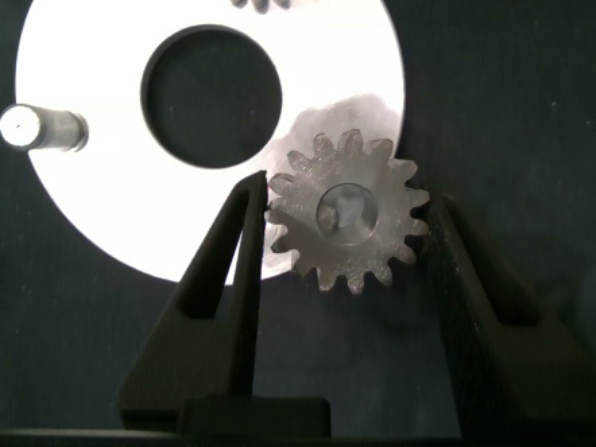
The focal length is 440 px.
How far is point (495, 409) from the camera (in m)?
0.07
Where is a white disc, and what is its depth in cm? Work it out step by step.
Pixel: (140, 199)
Edges: (86, 121), (401, 121)
Size in pixels = 401 - 86 = 315 px
Physical size ≈ 11.1 cm
Depth = focal length × physical size / size in pixels = 440 × 11.1 / 315 = 15.5 cm
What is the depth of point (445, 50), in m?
0.16
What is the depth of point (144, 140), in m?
0.15
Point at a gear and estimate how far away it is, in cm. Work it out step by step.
Pixel: (345, 203)
Edges: (345, 276), (351, 131)
Size in pixels = √((351 - 345)² + (276 - 131)²) = 145 px
Physical size ≈ 3.8 cm
Depth = focal length × physical size / size in pixels = 440 × 3.8 / 145 = 11.5 cm
